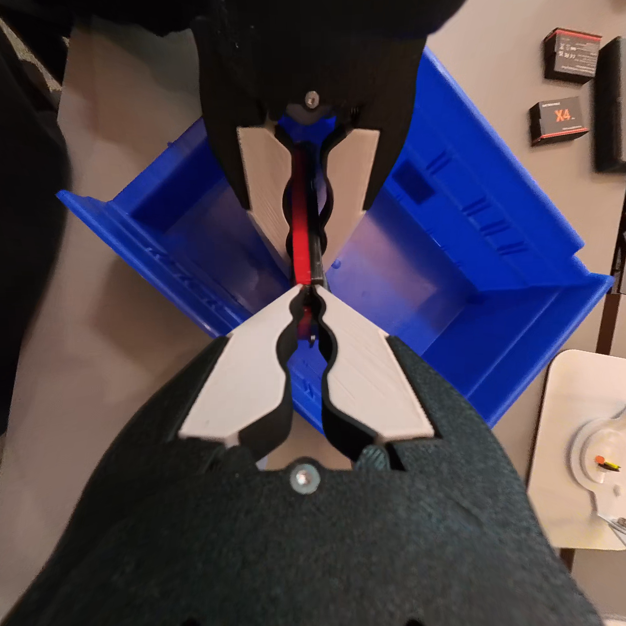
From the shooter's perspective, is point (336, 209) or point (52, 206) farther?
point (52, 206)

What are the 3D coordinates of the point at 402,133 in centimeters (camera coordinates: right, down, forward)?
(4.3, -8.6, 12.6)

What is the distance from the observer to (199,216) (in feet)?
0.781

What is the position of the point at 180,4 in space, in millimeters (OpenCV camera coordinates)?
(-99, -230, 196)

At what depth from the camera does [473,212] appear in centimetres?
21.4

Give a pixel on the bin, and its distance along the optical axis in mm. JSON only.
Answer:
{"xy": [474, 237], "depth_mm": 232}

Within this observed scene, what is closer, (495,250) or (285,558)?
(285,558)

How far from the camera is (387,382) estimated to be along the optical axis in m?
0.078

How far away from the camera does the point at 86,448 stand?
0.234 m

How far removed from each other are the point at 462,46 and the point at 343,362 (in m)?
0.373

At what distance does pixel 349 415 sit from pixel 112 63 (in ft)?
1.122

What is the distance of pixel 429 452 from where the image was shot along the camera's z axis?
0.061 m

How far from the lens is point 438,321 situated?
27.6 cm

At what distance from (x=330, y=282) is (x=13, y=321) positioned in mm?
265

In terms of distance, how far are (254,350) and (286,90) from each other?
106 millimetres

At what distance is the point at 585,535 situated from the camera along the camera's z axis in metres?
0.305

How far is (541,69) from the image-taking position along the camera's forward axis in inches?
11.16

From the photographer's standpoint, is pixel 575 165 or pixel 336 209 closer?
pixel 336 209
